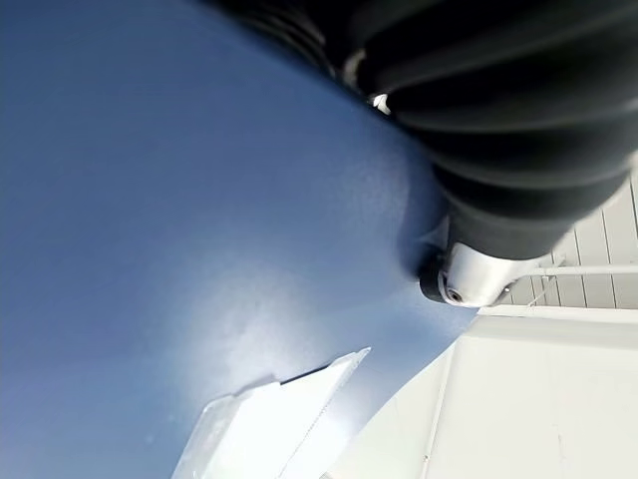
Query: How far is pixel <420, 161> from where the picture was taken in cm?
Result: Looks like 8.0 centimeters.
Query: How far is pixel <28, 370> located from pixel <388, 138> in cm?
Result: That's roughly 9.4 centimeters.
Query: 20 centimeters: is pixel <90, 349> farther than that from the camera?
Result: no
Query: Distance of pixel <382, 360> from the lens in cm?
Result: Close to 16.1 centimeters.
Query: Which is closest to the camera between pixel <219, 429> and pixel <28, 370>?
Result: It looks like pixel <28, 370> is nearer.
